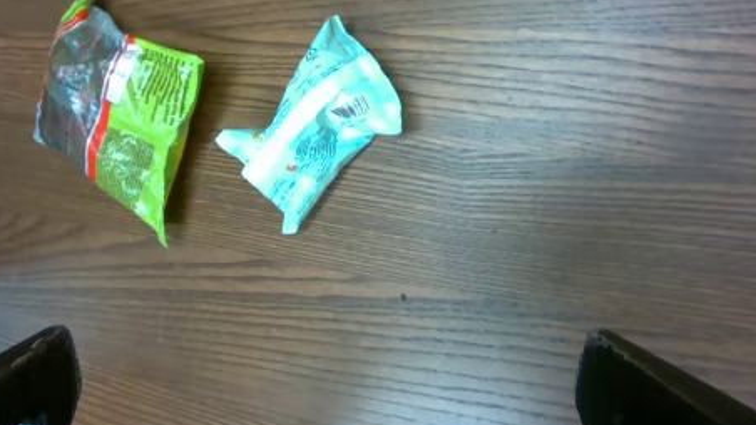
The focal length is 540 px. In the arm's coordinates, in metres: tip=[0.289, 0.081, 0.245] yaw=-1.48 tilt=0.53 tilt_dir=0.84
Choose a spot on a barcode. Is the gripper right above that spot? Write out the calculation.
Barcode: at (357, 106)
Where the gripper would land: (482, 198)
Error right in the image: about -0.070 m
Error up in the image: about 0.056 m
Image right, in the arm's axes = (cos(yaw), sin(yaw)) = (cos(-1.48), sin(-1.48)) = (0.091, -0.996)
Image up, in the arm's axes = (-sin(yaw), cos(yaw)) = (0.996, 0.091)
Move = error right * image right + error up * image up = -0.070 * (0.091, -0.996) + 0.056 * (0.996, 0.091) = (0.049, 0.075) m
Goal = tip + move = (0.289, 0.081) + (0.049, 0.075) = (0.338, 0.156) m
Distance to move = sqrt(0.049^2 + 0.075^2) = 0.090 m
Lined up (within 0.02 m)? 0.090 >= 0.02, so no
